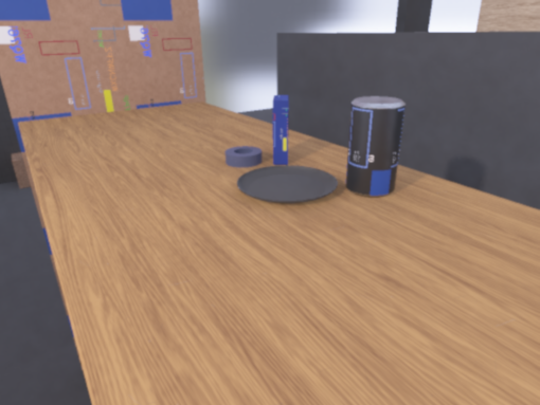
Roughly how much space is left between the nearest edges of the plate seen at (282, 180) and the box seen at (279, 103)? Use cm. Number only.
3.7
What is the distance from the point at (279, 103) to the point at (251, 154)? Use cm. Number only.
9.3
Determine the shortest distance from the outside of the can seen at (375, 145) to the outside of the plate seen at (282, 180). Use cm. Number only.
1.2
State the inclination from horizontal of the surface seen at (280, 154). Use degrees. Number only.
90
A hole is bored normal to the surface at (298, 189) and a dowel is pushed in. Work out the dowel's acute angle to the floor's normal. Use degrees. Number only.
0
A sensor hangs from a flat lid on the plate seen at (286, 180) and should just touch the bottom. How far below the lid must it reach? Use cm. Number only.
0.9
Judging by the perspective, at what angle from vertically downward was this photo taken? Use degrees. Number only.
66
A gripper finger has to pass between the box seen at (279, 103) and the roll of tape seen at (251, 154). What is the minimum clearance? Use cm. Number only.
2.0
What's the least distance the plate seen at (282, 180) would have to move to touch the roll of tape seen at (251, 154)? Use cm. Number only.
4.3
